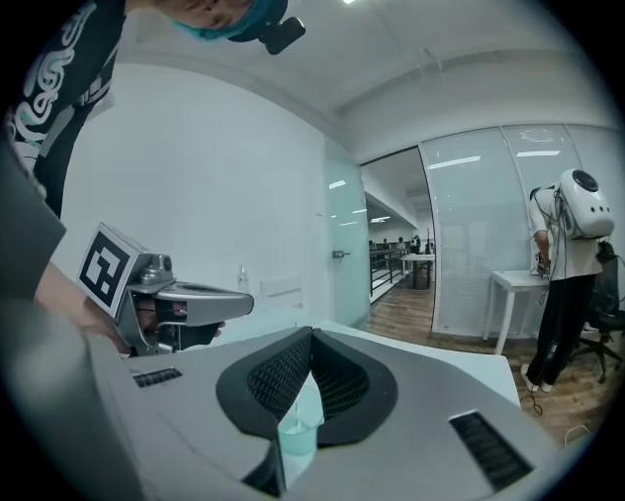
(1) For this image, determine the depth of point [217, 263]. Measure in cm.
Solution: The estimated depth of point [217, 263] from the camera is 78.8 centimetres.
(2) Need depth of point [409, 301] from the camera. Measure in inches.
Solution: Along the camera's viewing axis, point [409, 301] is 91.3 inches out.
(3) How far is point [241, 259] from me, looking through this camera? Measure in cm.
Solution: Point [241, 259] is at a depth of 89.4 centimetres.
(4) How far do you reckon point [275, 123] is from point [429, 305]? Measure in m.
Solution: The direct distance between point [275, 123] and point [429, 305] works out to 3.153 metres.
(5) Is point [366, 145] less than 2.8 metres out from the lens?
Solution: Yep.
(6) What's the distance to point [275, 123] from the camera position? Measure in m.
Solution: In this image, the depth of point [275, 123] is roughly 1.068 metres.
